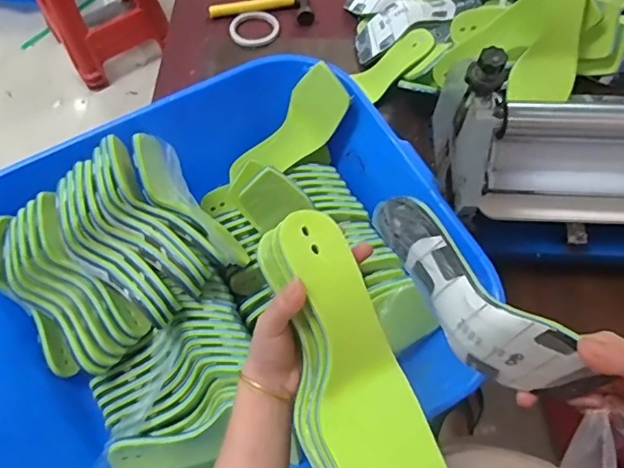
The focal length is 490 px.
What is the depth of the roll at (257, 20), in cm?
97.3
